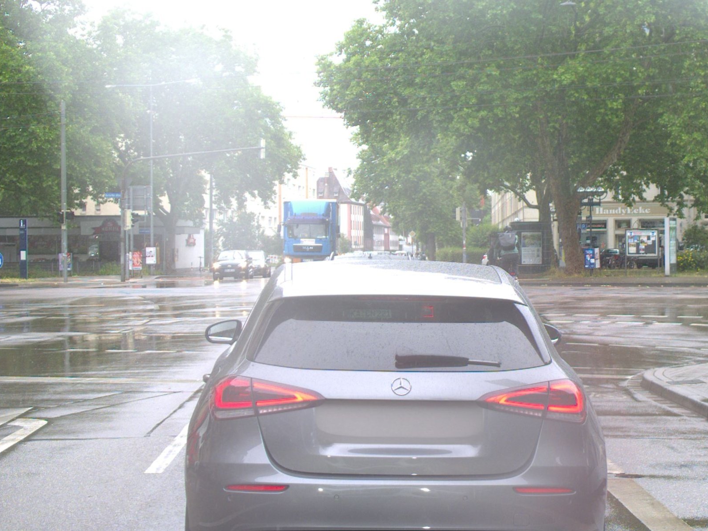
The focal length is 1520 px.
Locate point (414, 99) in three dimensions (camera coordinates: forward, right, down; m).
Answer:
(68.12, 2.73, -7.43)

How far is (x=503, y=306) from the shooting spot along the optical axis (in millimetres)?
5854

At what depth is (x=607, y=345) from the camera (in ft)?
19.3

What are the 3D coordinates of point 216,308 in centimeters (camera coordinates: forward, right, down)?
(587, -53, 17)

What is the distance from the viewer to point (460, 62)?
60.8 meters

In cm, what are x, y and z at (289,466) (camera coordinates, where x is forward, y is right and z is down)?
(578, -25, 76)

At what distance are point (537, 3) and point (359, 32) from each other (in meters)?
9.31

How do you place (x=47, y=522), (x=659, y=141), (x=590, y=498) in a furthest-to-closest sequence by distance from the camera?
(x=659, y=141), (x=47, y=522), (x=590, y=498)

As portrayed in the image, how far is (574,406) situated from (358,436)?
2.79 ft

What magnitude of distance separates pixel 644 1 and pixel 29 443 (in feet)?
162

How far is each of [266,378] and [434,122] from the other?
63.1 meters

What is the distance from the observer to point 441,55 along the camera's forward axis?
60763 mm

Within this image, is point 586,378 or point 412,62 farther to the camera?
point 412,62

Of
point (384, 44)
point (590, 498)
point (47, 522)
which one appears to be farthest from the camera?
point (384, 44)

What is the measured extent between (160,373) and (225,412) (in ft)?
0.96

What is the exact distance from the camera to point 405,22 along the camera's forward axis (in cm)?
6531

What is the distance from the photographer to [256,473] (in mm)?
5822

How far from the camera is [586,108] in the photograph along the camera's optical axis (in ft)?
209

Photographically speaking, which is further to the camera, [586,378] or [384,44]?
[384,44]

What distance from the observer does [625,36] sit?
235ft

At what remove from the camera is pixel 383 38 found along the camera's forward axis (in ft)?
223

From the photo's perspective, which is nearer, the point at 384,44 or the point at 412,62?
the point at 412,62

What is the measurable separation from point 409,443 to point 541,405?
53 centimetres
